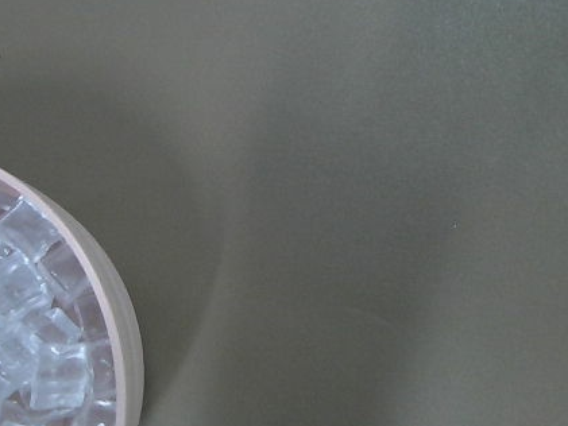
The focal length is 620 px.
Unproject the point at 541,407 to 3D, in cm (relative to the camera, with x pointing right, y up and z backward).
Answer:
(12.0, -9.1, -29.7)

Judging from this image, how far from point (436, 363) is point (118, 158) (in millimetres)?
195

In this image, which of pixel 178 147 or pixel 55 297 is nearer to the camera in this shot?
pixel 55 297

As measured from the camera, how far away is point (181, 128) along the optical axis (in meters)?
0.330

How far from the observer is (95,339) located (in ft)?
0.906

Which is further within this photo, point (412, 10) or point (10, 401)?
point (412, 10)

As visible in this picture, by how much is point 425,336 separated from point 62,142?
0.218m

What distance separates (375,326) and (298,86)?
0.417 ft

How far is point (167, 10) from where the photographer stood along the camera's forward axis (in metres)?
0.334

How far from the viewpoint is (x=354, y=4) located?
31.9cm

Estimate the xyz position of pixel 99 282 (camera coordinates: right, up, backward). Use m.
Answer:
(-0.070, -0.026, -0.232)

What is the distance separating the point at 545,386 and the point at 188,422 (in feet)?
0.576

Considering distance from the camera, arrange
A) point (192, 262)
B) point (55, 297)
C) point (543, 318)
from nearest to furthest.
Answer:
1. point (55, 297)
2. point (543, 318)
3. point (192, 262)

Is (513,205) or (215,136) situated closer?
(513,205)

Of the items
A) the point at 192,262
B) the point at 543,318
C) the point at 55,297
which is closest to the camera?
the point at 55,297

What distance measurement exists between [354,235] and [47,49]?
199mm

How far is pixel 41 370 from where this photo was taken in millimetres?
274

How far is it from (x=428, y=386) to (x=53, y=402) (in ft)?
0.575

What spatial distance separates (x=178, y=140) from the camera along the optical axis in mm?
330

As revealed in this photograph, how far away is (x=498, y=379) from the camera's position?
0.985 ft

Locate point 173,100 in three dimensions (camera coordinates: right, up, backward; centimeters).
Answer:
(-5.9, 6.0, -33.1)

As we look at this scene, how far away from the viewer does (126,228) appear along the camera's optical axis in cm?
33.2

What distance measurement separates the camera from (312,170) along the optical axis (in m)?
0.318
